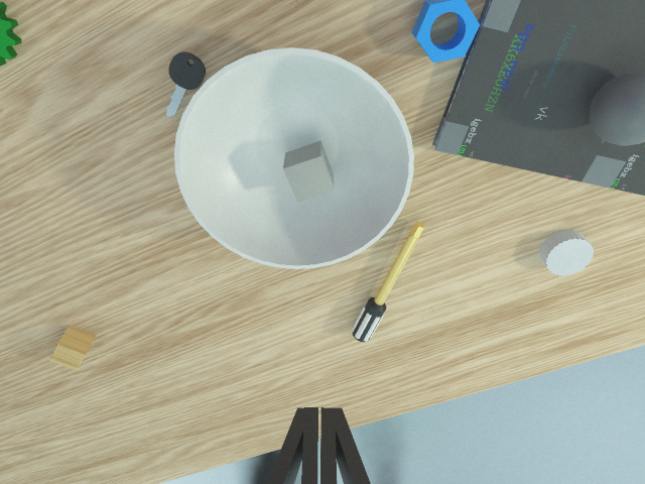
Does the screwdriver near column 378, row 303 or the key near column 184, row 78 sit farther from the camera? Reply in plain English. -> The more distant is the screwdriver.
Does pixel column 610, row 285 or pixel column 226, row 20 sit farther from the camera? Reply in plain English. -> The more distant is pixel column 610, row 285.
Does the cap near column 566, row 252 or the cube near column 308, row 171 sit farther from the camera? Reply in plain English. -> The more distant is the cap.
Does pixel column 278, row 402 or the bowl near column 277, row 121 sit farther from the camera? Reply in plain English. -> The more distant is pixel column 278, row 402.
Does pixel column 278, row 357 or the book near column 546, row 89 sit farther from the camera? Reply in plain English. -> The more distant is pixel column 278, row 357.
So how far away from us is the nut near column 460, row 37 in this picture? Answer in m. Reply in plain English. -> About 0.279 m from the camera.
